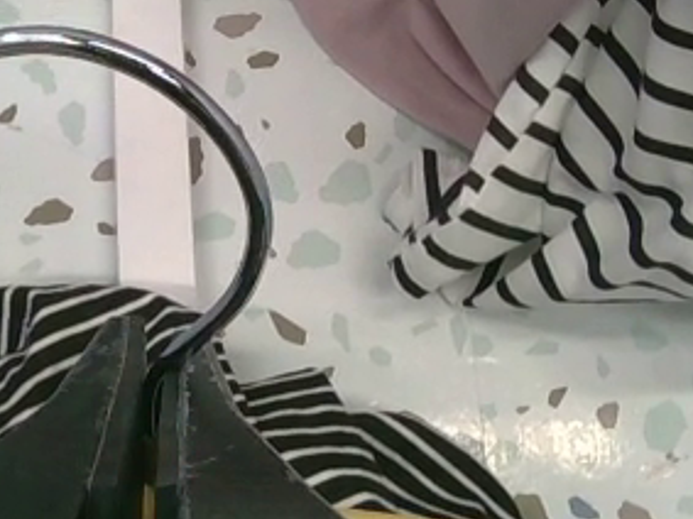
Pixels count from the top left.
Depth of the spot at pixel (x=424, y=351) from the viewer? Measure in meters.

Its depth is about 0.385 m.

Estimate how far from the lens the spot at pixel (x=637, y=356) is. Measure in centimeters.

I'd say 40.1 cm.

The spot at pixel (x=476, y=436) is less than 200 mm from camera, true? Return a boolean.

False

